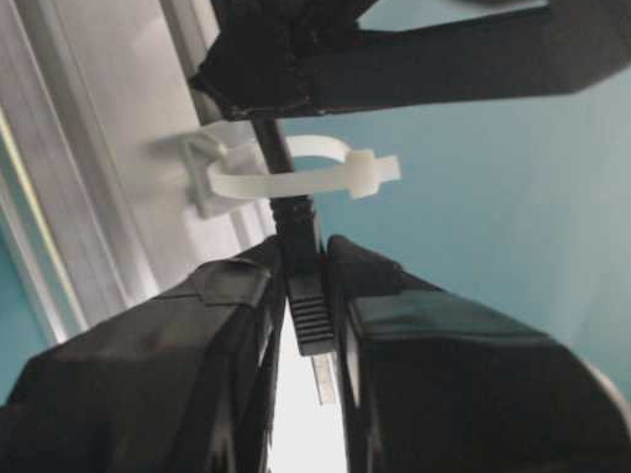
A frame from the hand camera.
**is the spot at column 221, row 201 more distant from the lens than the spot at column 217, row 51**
yes

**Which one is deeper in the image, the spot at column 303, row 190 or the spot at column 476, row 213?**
The spot at column 476, row 213 is further away.

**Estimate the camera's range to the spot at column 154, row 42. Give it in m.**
The camera is 0.166 m from the spot at column 154, row 42.

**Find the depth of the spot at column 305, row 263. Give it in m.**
Roughly 0.158 m from the viewpoint.

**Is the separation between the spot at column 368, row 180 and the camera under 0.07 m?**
no

